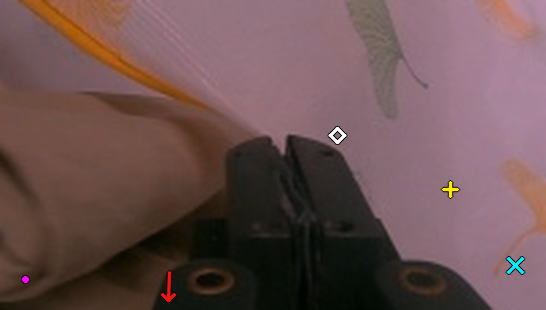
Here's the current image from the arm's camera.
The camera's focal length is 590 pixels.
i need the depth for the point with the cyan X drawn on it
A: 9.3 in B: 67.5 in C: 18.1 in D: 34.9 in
A
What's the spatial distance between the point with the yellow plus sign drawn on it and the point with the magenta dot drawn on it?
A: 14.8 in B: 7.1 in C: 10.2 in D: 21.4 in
B
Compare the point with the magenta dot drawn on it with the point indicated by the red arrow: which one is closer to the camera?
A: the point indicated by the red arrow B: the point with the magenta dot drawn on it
A
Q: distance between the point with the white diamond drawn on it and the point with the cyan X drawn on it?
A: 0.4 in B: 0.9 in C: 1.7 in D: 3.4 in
D
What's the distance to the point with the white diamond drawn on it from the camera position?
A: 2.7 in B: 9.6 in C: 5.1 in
B
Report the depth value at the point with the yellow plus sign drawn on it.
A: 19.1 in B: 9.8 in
B
